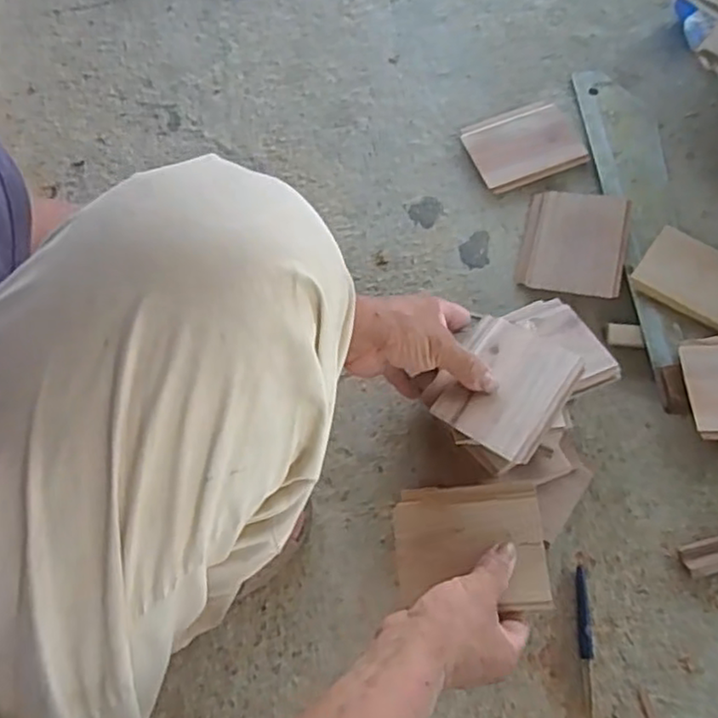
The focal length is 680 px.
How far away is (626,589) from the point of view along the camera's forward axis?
59.5 cm

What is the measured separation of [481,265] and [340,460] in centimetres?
25.4

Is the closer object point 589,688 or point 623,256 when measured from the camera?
point 589,688

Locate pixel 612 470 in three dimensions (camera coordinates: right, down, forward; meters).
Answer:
(0.235, 0.103, 0.635)

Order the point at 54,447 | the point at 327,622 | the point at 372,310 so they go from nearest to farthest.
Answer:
the point at 54,447 < the point at 372,310 < the point at 327,622

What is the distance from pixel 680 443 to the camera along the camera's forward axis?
2.087 feet

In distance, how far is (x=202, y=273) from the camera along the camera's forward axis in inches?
9.96

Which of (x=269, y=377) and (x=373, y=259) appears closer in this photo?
(x=269, y=377)

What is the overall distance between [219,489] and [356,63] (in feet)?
2.337

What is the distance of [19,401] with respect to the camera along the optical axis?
10.42 inches

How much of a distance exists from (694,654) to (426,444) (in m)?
0.280

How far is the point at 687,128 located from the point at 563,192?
18.2cm

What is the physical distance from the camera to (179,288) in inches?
9.90

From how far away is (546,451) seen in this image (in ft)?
1.930

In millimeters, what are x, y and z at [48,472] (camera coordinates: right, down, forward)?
(-119, 43, 267)

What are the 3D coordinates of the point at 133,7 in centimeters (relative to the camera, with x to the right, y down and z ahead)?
(-30.9, -48.3, 92.7)

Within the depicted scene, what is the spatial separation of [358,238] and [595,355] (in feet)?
0.937

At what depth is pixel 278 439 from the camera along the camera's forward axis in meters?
0.290

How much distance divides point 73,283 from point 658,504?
545 millimetres

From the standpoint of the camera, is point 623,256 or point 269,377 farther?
point 623,256

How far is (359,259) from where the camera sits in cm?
74.1

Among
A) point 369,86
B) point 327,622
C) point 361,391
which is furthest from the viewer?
point 369,86

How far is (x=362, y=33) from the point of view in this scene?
87.7 cm
